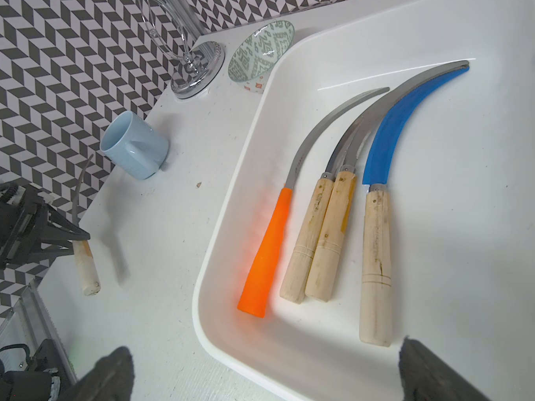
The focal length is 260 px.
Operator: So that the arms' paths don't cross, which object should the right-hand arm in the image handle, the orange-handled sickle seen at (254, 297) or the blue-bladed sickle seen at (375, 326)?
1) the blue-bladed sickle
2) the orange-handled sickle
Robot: 1
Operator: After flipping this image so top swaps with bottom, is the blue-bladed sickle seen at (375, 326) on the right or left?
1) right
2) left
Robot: 1
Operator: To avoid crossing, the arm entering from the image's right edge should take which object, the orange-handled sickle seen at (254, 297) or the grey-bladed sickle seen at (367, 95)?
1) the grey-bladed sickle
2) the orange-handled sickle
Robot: 1
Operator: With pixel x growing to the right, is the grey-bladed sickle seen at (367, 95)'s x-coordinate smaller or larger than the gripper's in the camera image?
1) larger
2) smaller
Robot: 1
